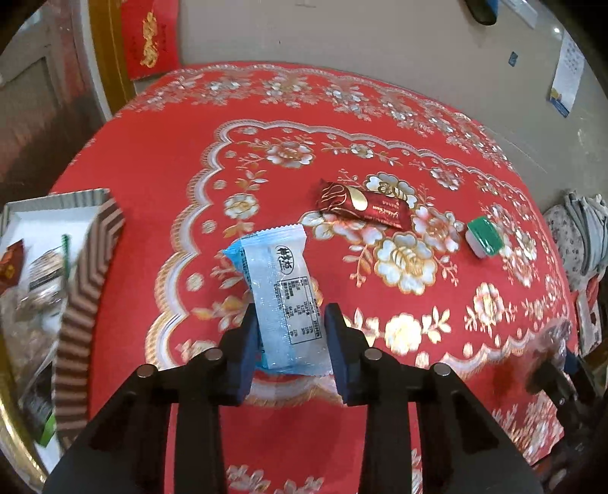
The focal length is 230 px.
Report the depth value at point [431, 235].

Relative to the camera, point [431, 235] sits at a depth of 0.192 metres.

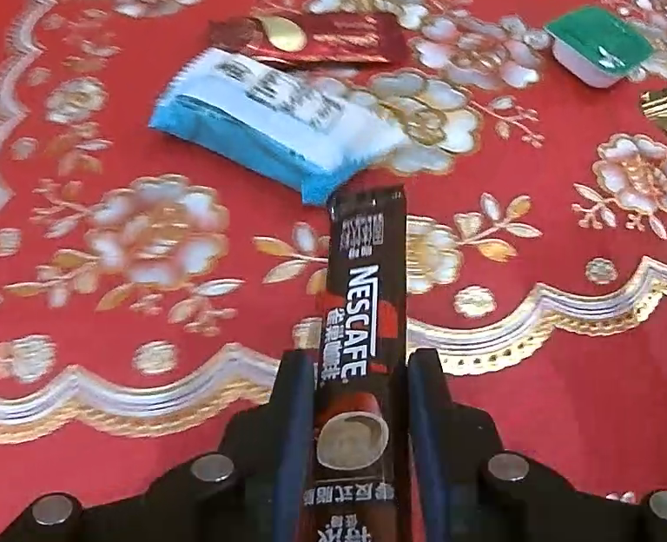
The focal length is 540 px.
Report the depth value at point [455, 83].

Relative to the camera, point [455, 83] sits at a depth of 0.217 metres.

